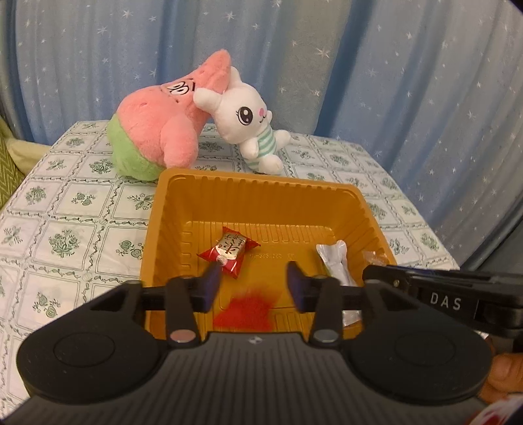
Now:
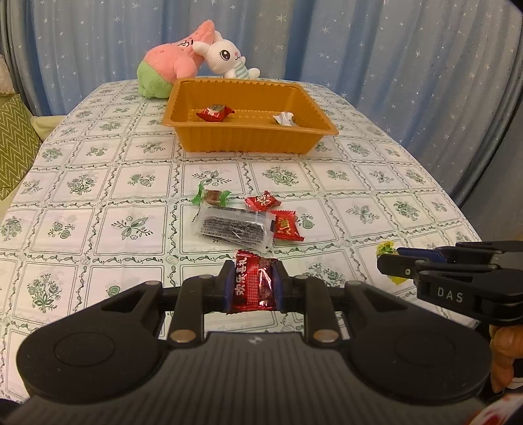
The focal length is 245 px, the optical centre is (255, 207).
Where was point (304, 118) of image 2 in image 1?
[363, 258]
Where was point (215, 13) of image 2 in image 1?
[230, 35]
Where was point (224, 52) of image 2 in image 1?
[244, 111]
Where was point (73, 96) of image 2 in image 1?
[54, 119]
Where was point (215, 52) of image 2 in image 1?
[229, 111]
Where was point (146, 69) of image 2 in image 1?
[118, 134]
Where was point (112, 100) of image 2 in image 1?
[77, 168]
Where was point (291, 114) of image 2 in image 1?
[344, 249]
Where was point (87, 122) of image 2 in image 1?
[36, 219]
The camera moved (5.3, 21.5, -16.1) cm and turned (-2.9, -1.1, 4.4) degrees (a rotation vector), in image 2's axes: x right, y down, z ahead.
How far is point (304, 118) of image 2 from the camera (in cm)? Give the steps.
In image 1: (363, 258)
Lens distortion: too large to triangulate
Depth ≈ 45.1 cm
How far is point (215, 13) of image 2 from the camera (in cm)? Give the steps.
In image 1: (230, 35)
Lens distortion: too large to triangulate
Depth ≈ 65.9 cm
